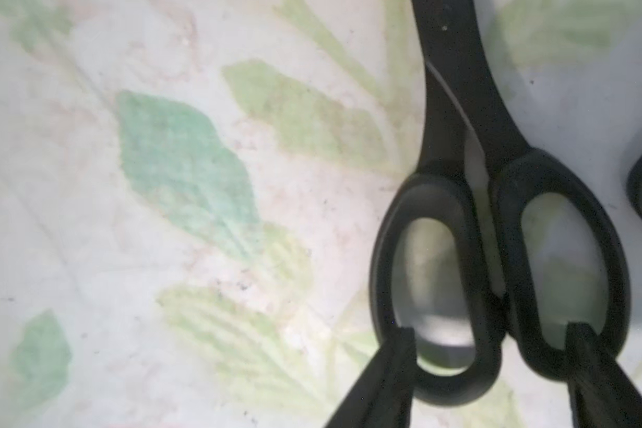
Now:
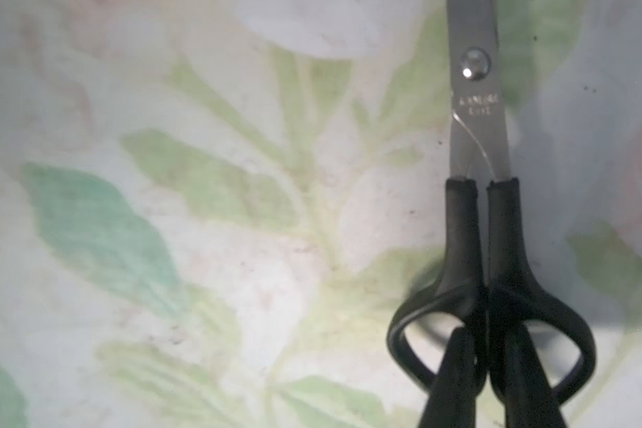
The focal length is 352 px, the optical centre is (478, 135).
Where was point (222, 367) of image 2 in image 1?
[287, 315]
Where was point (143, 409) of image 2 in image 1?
[197, 363]
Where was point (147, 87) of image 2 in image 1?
[257, 18]
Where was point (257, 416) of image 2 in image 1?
[316, 372]
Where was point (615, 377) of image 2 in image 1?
out of view
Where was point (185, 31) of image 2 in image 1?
out of view
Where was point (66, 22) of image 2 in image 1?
out of view
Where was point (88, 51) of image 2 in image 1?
out of view
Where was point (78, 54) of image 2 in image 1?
out of view
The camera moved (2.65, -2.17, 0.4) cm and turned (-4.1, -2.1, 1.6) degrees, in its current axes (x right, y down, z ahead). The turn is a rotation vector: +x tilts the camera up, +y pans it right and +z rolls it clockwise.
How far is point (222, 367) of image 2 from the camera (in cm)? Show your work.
Match in image 1: (287, 315)
Lens distortion: small, but non-square pixels can throw off triangulation
Depth by eye ≈ 10.8 cm
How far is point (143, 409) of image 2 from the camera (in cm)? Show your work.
Match in image 1: (197, 363)
Lens distortion: small, but non-square pixels can throw off triangulation
Depth by eye ≈ 11.4 cm
